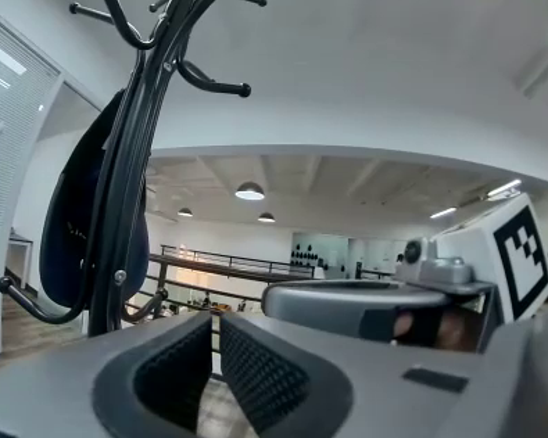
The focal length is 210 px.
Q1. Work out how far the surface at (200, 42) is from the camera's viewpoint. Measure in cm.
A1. ~183.1 cm

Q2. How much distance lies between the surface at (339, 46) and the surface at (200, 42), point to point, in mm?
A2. ~1551 mm

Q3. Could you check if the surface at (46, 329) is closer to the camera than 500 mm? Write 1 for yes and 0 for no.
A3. 0

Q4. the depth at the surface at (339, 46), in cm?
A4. ~190.2 cm

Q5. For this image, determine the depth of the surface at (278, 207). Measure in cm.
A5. ~412.4 cm

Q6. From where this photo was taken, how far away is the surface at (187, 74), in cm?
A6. ~22.8 cm

